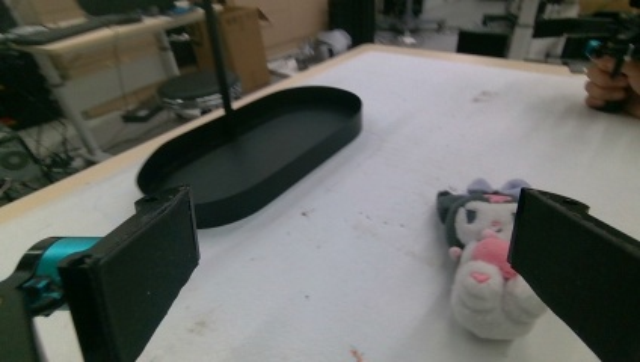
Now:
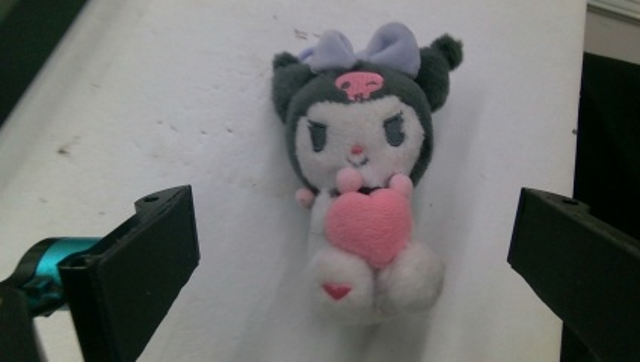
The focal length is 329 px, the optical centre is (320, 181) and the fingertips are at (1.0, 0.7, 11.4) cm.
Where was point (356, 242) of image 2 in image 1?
[494, 256]
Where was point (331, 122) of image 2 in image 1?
[480, 209]
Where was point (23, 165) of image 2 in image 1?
[282, 215]
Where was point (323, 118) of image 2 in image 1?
[475, 207]
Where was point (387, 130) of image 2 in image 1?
[513, 217]
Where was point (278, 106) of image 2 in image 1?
[440, 211]
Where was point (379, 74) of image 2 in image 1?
[509, 196]
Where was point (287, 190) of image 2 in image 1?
[435, 263]
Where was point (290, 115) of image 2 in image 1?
[449, 214]
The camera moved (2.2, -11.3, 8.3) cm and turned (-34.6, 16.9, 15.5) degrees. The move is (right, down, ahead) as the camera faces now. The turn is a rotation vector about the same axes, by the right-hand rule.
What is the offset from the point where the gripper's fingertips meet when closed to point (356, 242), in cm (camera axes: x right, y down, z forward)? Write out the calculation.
Same point in image 1: (494, 256)
Lens distortion: small
With the camera's turn undone = (494, 256) rotated by (34.6, -16.9, -15.5) degrees = (377, 16)
Disparity in y = 16 - 242 = -226 px
Pixels from centre = 16 - 181 = -165 px
Depth = (focal length * move down - pixels from centre * move ahead) / disparity = (329 * (-11.3) - (-165) * 8.3) / (-226) = (-3717.7 - (-1369.5)) / (-226) = -2348.2 / (-226) = 10.4 cm
Right of the camera = (x - centre x) * depth / focal length = (356 - 320) * 10.4 / 329 = 1.1 cm
Down from the camera = (y - centre y) * depth / focal length = (242 - 181) * 10.4 / 329 = 1.9 cm
From the fingertips = (right, down, depth) - fingertips = (1.1, 1.9, 10.4) - (1.0, 0.7, 11.4) = (0.1, 1.2, -1.0) cm
Would the fingertips close on that exact spot? yes
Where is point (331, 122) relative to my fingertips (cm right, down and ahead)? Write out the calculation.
Same point in image 1: (480, 209)
Lens distortion: small
With the camera's turn undone = (480, 209) rotated by (34.6, -16.9, -15.5) degrees = (361, -35)
Disparity in y = -35 - 122 = -157 px
Pixels from centre = -35 - 181 = -216 px
Depth = (focal length * move down - pixels from centre * move ahead) / disparity = (329 * (-11.3) - (-216) * 8.3) / (-157) = (-3717.7 - (-1792.8)) / (-157) = -1924.9 / (-157) = 12.3 cm
Right of the camera = (x - centre x) * depth / focal length = (331 - 320) * 12.3 / 329 = 0.4 cm
Down from the camera = (y - centre y) * depth / focal length = (122 - 181) * 12.3 / 329 = -2.2 cm
From the fingertips = (right, down, depth) - fingertips = (0.4, -2.2, 12.3) - (1.0, 0.7, 11.4) = (-0.6, -2.9, 0.9) cm
Would the fingertips close on that exact spot? no
